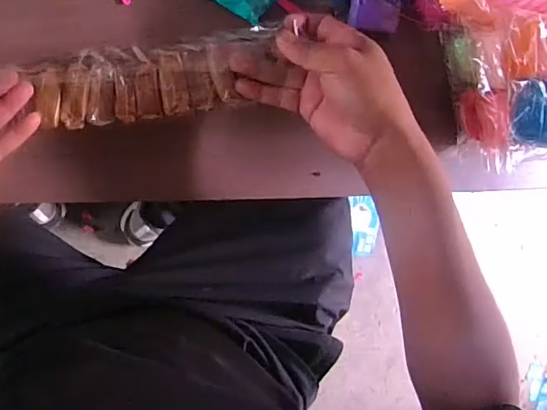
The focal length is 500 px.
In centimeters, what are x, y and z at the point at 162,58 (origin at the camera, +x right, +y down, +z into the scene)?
(-8.5, -11.6, 38.1)

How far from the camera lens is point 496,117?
1.504 ft

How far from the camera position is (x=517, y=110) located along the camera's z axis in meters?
0.41

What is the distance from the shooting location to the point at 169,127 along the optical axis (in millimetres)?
436

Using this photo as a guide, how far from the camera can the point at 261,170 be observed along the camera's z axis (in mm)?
471

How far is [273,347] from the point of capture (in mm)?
503

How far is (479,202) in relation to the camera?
4.311 ft

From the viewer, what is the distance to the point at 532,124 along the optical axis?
1.366 feet

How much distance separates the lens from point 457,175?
1.708ft

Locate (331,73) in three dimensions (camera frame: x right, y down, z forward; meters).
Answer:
(0.047, -0.094, 0.365)

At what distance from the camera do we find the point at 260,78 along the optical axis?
39.3 centimetres
